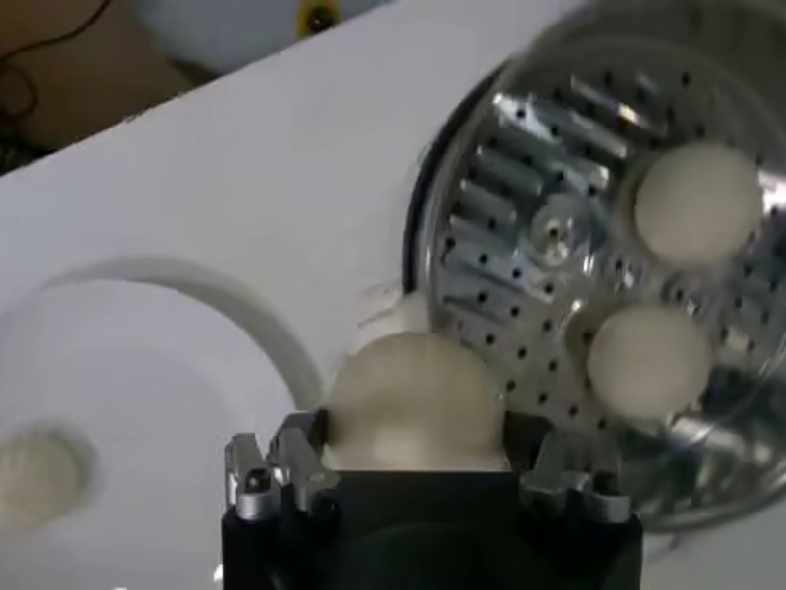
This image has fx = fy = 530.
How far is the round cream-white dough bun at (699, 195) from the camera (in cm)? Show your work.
Physical size ~ 7.8 cm
Edge pixels: (699, 143), (699, 265)
Size in pixels = 265 - 143 = 122 px
Distance = focal length * physical size / size in pixels = 530 * 7.8 / 122 = 33.9 cm
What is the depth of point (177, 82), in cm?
109.2
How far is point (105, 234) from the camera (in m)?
0.450
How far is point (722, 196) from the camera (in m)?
0.312
